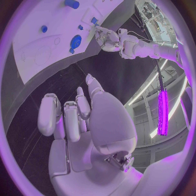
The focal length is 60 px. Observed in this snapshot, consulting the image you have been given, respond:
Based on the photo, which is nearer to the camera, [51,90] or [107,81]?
[51,90]

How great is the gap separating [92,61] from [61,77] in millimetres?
554

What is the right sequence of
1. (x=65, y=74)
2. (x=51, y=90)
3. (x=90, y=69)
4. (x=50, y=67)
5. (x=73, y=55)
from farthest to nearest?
(x=90, y=69) → (x=65, y=74) → (x=51, y=90) → (x=73, y=55) → (x=50, y=67)

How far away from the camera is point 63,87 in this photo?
746 mm

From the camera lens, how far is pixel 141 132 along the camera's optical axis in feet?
6.590

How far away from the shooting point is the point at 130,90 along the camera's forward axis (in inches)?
45.00

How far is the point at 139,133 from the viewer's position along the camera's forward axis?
2040 millimetres

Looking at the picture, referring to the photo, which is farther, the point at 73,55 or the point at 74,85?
the point at 74,85

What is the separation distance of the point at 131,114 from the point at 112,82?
7.093ft

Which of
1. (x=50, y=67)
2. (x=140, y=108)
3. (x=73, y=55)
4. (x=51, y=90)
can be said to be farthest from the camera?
(x=140, y=108)

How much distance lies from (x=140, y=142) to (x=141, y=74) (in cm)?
261.1

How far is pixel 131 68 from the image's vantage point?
0.889 m

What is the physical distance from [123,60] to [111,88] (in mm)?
518

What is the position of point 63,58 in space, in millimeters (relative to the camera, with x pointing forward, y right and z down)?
(222, -169, -160)

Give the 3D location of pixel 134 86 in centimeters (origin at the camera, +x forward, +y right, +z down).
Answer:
(106.9, 85.8, -21.8)

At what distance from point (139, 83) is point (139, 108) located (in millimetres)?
2074

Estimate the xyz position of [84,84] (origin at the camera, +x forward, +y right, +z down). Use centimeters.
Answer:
(99.2, -23.0, -20.2)

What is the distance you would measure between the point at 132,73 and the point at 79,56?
41.21 inches

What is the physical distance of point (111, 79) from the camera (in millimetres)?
1063

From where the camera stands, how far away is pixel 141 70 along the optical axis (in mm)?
865

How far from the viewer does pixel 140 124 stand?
7.195 feet

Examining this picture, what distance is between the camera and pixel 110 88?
3.845 ft

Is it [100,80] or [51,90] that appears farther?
[100,80]
